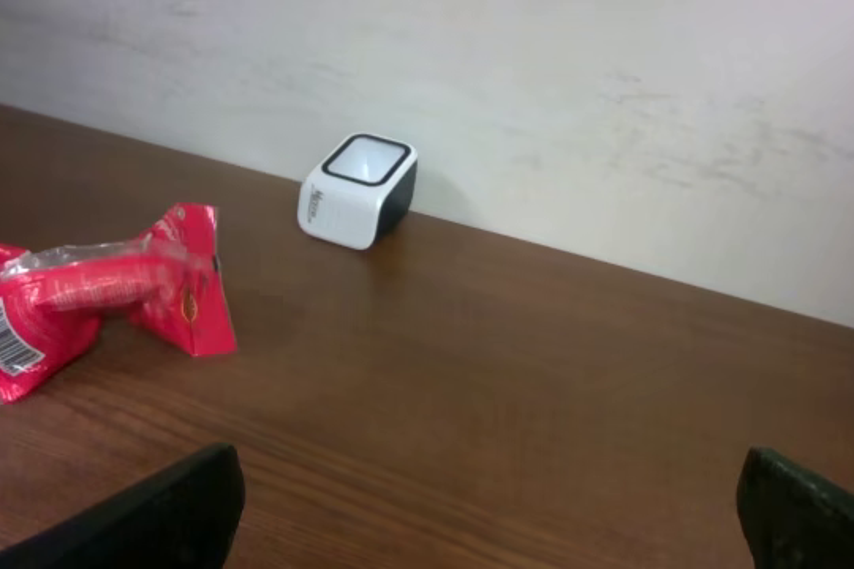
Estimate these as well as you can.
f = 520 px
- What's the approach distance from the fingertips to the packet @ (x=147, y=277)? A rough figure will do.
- roughly 21 cm
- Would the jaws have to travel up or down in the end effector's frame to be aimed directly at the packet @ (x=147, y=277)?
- down
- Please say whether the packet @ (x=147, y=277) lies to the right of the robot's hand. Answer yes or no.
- no
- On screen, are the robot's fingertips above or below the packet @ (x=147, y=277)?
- below
